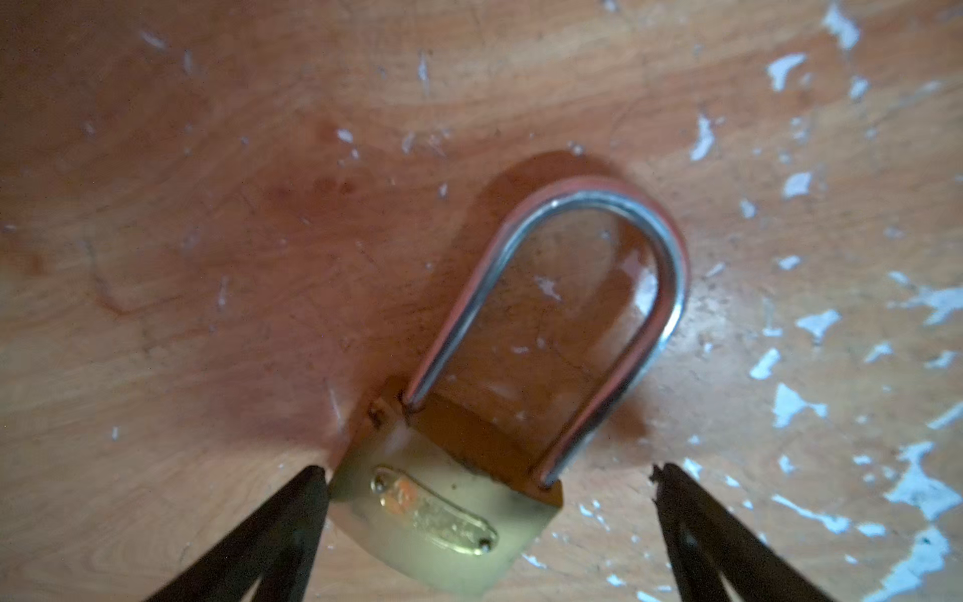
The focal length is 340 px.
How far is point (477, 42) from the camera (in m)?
0.068
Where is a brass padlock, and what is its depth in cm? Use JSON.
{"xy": [443, 498], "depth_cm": 8.9}
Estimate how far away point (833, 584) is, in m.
0.119
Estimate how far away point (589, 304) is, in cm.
8.6
